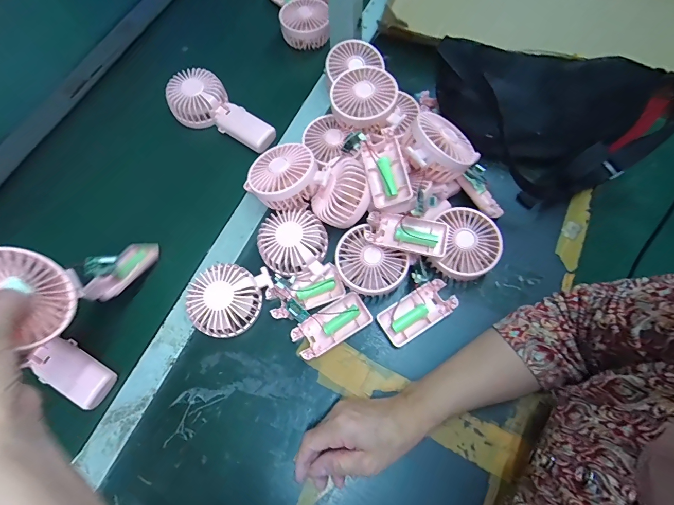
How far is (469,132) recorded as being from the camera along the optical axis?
478 millimetres

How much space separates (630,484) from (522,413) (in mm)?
158

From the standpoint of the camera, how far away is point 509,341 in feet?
1.141

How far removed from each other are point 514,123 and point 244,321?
1.430 ft

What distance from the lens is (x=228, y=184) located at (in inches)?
21.23

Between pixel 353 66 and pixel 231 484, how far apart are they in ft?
1.850

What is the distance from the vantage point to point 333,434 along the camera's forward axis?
0.321 meters

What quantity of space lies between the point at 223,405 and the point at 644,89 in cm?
66.2

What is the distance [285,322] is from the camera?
0.422 m

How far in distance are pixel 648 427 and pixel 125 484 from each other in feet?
1.565

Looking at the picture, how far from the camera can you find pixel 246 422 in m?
0.383

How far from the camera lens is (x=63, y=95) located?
0.590 meters

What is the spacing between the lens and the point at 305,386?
1.301ft

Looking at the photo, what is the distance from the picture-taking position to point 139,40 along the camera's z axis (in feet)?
2.020

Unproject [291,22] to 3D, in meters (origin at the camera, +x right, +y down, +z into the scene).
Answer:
(-0.076, -0.386, 0.573)

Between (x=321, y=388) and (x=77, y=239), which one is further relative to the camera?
(x=77, y=239)

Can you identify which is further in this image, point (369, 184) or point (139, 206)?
point (139, 206)

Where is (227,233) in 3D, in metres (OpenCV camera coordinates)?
(-0.152, -0.026, 0.474)

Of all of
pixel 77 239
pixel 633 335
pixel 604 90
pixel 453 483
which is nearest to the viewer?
pixel 633 335

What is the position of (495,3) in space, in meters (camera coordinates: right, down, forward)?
(0.381, -0.599, 0.818)

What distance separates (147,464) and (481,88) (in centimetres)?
59.3

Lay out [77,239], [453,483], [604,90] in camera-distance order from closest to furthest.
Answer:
[453,483] < [604,90] < [77,239]
